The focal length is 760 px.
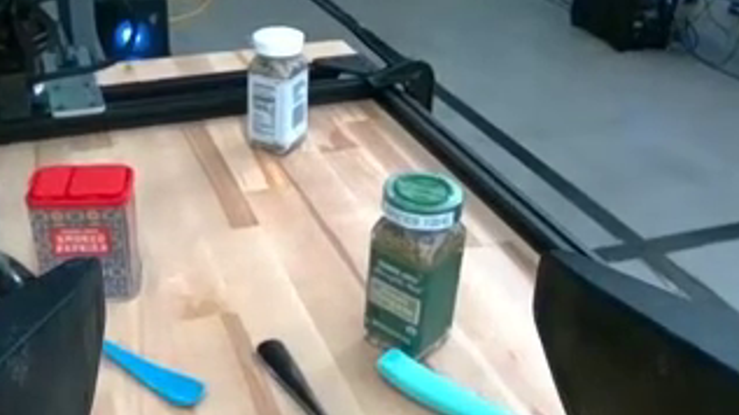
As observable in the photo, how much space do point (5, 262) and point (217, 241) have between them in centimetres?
15.3

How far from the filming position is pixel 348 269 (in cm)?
55.0

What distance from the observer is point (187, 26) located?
3.505 m

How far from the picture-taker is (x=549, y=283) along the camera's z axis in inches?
4.67

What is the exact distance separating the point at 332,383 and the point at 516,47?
3312mm

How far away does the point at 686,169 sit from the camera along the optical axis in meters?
2.632

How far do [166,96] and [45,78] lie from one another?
0.122 m

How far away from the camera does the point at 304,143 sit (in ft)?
2.348

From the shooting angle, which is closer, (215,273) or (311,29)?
(215,273)

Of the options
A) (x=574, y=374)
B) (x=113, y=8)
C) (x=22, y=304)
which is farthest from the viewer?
(x=113, y=8)

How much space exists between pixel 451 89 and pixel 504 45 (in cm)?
62.8

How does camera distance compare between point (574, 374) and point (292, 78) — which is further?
point (292, 78)

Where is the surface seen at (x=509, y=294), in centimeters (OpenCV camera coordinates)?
(9.2, 5.9, 53.9)

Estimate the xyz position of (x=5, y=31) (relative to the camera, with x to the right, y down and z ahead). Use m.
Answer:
(-0.316, -0.153, 0.618)

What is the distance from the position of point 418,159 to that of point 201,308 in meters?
0.279

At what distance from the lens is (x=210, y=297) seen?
1.667ft

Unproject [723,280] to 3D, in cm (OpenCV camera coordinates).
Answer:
(90.3, 18.6, 210.9)

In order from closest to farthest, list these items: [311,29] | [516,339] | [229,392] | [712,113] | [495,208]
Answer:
1. [229,392]
2. [516,339]
3. [495,208]
4. [712,113]
5. [311,29]

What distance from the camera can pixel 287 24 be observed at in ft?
11.892

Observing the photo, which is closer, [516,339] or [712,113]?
[516,339]

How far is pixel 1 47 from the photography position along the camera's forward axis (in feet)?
2.076

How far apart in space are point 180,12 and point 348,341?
3.495 meters

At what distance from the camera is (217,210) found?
60.2cm
